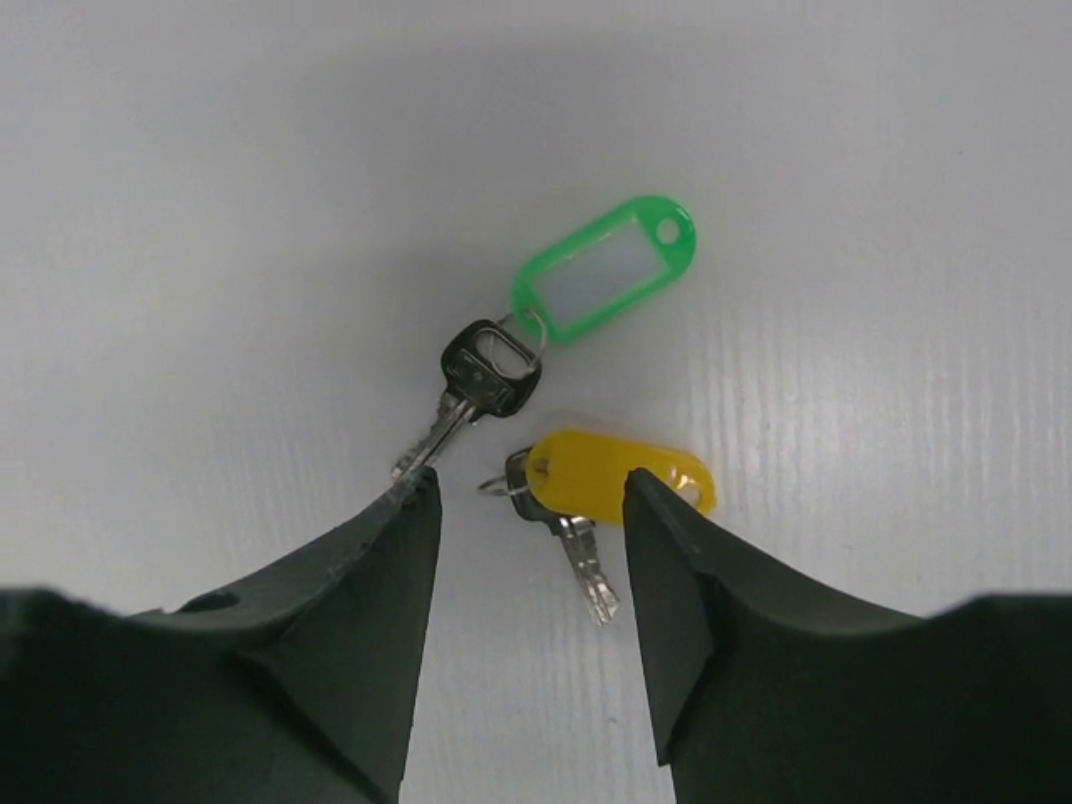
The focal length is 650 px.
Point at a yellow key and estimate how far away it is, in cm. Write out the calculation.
Position in the image: (578, 469)
Edges: (613, 521), (629, 440)
Span in pixels = √((629 − 613)² + (521 − 440)²) = 83 px
Actual span ≈ 2.2 cm
Depth = focal length × actual span / span in pixels = 650 × 2.2 / 83 = 17.2 cm
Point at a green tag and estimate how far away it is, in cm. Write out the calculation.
Position in the image: (630, 252)
Edges: (518, 319), (691, 217)
Span in pixels = √((691 − 518)² + (319 − 217)²) = 201 px
Actual span ≈ 5.0 cm
Depth = focal length × actual span / span in pixels = 650 × 5.0 / 201 = 16.2 cm
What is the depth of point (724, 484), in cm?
16.9
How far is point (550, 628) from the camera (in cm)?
17.9
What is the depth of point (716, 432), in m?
0.168
